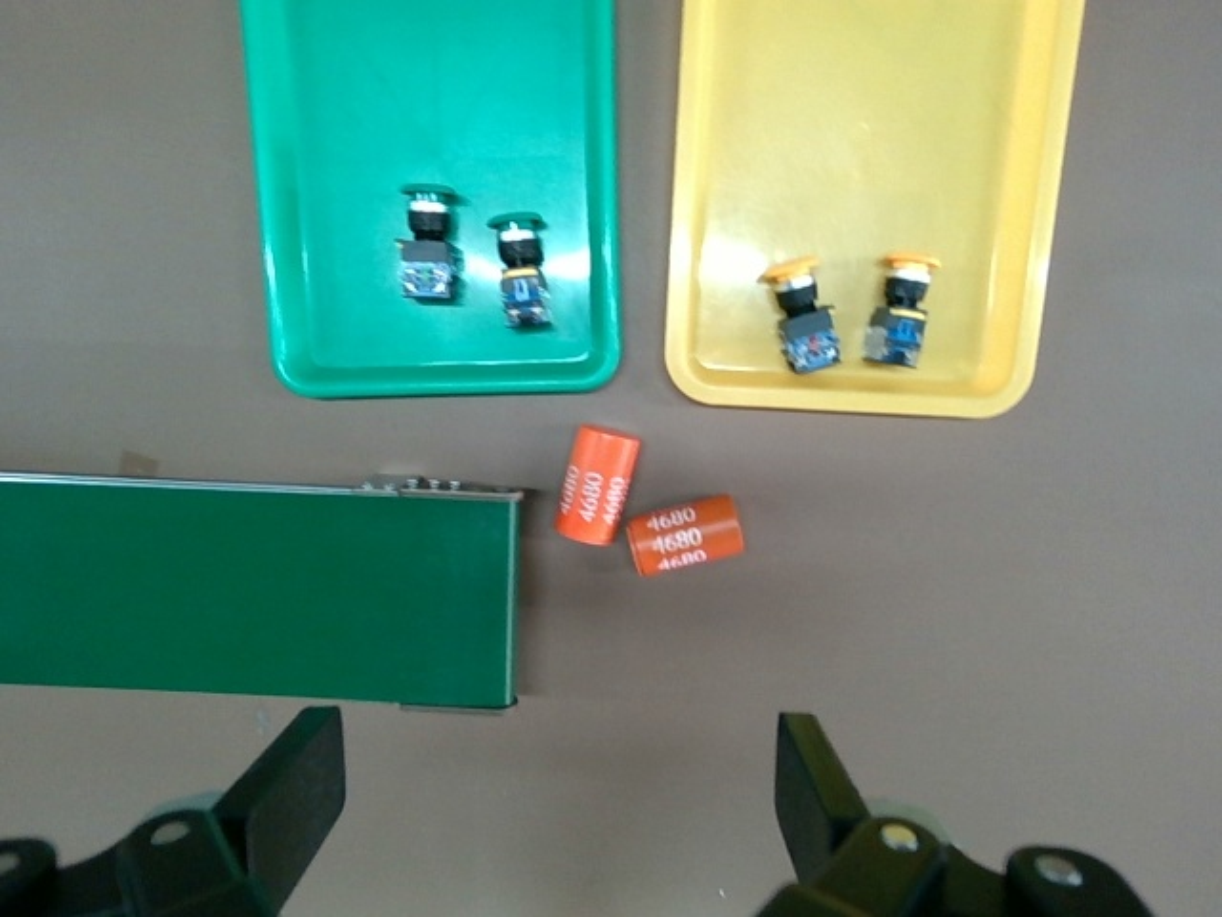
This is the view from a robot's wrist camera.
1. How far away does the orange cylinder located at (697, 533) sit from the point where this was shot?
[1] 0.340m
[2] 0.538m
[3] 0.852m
2
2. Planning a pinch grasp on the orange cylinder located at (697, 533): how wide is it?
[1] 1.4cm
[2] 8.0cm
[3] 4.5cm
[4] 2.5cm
3
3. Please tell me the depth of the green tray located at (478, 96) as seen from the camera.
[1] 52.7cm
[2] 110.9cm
1
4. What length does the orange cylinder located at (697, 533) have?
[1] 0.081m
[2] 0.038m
1
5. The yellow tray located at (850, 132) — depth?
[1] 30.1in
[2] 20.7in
2
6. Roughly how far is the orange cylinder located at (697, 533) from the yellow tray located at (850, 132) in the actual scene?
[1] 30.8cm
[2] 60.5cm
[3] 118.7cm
1
